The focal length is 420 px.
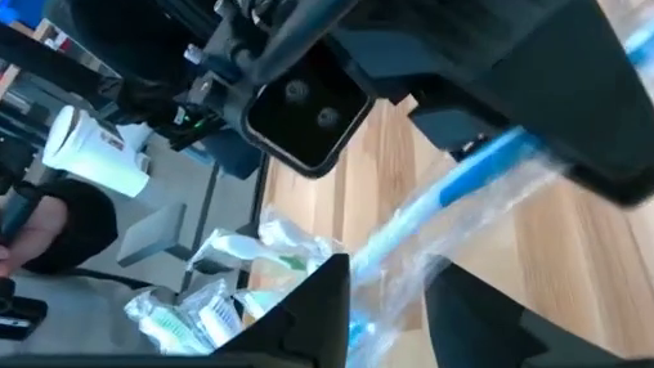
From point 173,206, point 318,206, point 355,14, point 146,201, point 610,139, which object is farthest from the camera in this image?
point 146,201

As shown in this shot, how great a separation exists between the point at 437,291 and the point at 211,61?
4.48 inches

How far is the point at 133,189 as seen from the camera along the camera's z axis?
3.004 m

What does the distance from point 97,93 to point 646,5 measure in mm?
731

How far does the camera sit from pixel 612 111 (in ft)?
0.248

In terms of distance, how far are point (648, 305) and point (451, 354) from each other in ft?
0.804

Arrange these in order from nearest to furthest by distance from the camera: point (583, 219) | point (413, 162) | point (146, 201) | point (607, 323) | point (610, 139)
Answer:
point (610, 139) → point (607, 323) → point (583, 219) → point (413, 162) → point (146, 201)

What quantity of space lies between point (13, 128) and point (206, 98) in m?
3.789

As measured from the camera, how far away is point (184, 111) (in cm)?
79.6

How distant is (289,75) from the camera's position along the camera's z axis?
0.150m

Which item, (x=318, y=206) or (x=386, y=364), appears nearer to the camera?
(x=386, y=364)

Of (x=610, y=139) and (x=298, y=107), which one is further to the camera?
(x=298, y=107)

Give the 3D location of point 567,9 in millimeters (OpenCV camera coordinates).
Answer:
(49, -35, 83)

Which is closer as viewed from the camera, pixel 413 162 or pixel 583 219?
pixel 583 219

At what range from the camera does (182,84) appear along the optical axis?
77.7 cm

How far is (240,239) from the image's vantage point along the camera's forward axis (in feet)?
0.854

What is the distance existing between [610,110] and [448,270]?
0.045 metres

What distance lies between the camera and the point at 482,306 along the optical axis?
0.238ft

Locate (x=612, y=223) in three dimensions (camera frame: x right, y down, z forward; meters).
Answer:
(0.202, 0.028, 0.284)

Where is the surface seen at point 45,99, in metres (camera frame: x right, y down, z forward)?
(-2.134, -0.639, 3.291)

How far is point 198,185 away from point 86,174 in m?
0.876

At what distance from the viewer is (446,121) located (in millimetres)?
133

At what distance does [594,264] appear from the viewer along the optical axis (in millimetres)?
279
